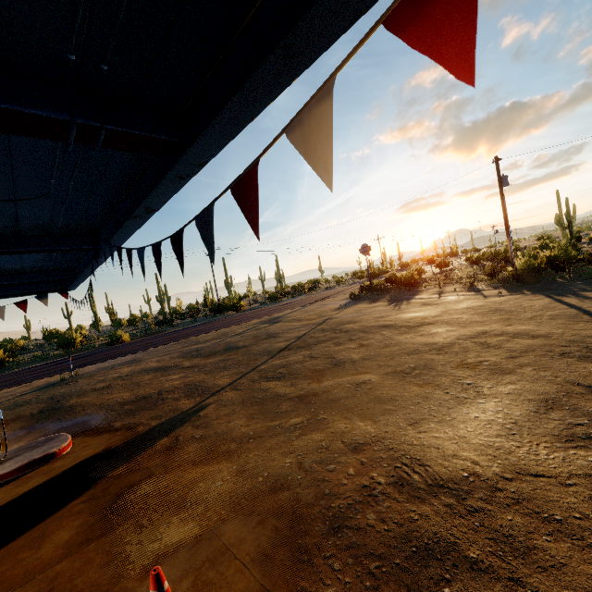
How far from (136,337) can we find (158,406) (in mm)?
22761

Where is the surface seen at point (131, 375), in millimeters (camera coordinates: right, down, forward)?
(-7098, 3419, 12797)

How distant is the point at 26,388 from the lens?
13.8 metres

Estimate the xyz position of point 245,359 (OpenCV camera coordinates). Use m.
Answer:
(-2.13, 2.67, 12.49)

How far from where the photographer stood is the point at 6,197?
304cm

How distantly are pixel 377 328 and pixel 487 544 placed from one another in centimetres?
1042

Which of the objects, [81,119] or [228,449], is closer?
[81,119]

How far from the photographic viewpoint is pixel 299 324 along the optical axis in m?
18.0

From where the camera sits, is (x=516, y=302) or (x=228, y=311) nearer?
(x=516, y=302)

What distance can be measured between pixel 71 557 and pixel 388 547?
3.95m

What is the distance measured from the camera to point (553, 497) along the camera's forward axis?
10.9 ft

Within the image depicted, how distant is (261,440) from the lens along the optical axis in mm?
5848

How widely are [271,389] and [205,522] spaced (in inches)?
179

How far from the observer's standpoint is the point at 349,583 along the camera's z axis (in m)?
2.85

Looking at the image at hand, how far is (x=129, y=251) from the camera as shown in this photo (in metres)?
3.44

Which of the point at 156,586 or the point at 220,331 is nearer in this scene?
the point at 156,586

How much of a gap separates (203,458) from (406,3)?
654 centimetres

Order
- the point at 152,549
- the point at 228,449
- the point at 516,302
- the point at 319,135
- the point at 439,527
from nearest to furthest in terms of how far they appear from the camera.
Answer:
the point at 319,135 < the point at 439,527 < the point at 152,549 < the point at 228,449 < the point at 516,302

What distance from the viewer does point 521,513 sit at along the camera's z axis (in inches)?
126

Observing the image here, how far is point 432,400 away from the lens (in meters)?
6.14

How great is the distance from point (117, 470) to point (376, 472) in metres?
4.95

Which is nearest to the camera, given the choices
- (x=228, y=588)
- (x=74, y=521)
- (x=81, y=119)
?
(x=81, y=119)

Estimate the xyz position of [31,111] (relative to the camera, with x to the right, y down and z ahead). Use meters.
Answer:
(-1.48, -1.03, 1.66)
